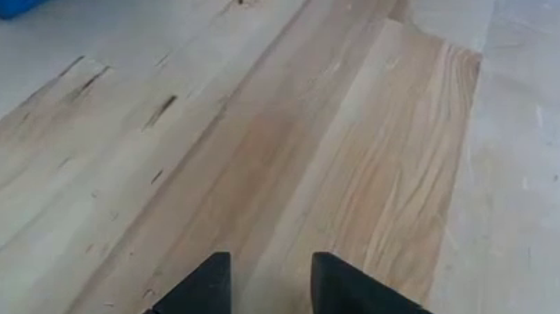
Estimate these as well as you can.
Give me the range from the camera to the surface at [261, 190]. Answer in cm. 14 cm
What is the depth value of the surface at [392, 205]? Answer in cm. 14 cm
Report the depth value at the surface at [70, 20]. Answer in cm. 17 cm
